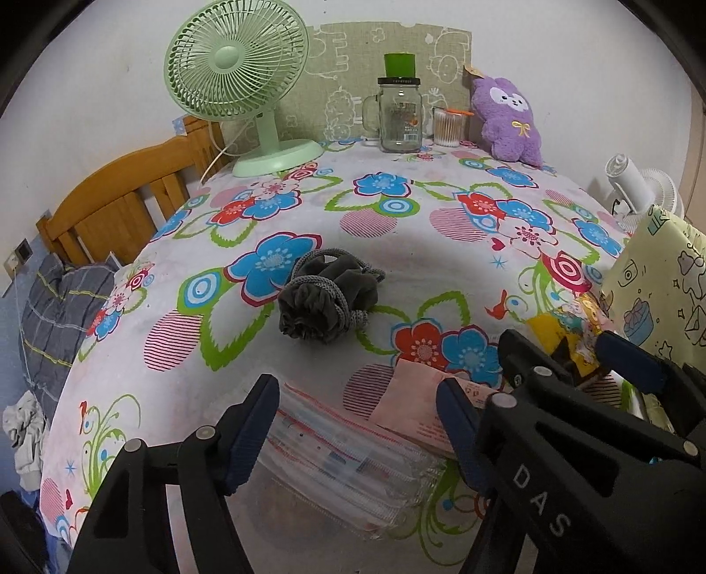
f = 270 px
[request] Do you think the soft grey scrunched cloth at <324, 300> is too wide for the gripper fingers if they open to 0.036 m?
[reply] yes
[request] compared to the soft grey scrunched cloth at <324, 300>, is the purple plush toy closer to or farther from the camera?
[reply] farther
[request] Toward which side of the frame must the soft grey scrunched cloth at <324, 300> be moved to get to the purple plush toy? Say left or right.
[reply] right
[request] From what you can see on screen, is the soft grey scrunched cloth at <324, 300> up or down from the purple plush toy?
[reply] down
[request] The jar stays put; to reach it, must the soft grey scrunched cloth at <324, 300> move farther from the camera or closer to it?
[reply] farther
